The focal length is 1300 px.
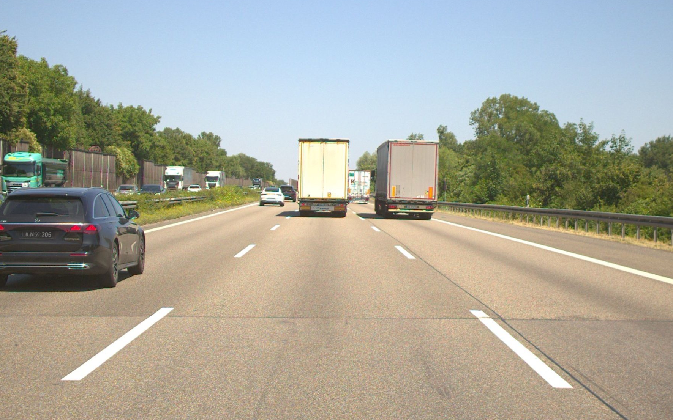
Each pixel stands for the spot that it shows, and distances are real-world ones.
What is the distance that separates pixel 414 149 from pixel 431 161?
3.29 ft

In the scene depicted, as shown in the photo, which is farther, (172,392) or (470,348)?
(470,348)

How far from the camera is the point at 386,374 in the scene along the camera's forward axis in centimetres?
1062

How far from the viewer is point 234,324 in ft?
46.1

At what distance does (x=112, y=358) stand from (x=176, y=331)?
209cm

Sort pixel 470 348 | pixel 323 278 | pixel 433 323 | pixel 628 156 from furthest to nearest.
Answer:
pixel 628 156, pixel 323 278, pixel 433 323, pixel 470 348

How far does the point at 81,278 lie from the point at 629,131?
57.1 metres

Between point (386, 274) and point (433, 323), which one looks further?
point (386, 274)

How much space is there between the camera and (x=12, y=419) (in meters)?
8.37

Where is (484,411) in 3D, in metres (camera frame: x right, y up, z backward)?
(1.00, -1.37, -8.87)

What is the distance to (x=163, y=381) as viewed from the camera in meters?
9.97

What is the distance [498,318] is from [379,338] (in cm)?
239

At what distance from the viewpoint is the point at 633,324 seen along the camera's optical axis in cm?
1451

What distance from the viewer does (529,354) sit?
11.8m

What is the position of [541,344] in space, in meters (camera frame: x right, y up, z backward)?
(2.00, -1.30, -12.71)

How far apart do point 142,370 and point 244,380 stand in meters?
0.96

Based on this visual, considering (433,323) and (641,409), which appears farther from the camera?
(433,323)

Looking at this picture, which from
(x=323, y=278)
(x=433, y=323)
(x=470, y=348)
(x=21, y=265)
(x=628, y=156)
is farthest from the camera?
(x=628, y=156)

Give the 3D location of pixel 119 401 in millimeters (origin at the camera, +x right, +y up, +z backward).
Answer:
(-1504, -1317, -9020)

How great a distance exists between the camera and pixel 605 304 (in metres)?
16.9

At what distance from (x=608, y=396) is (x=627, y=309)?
22.1 feet

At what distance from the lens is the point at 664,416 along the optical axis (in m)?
8.80

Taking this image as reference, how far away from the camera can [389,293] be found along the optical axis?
1810 centimetres
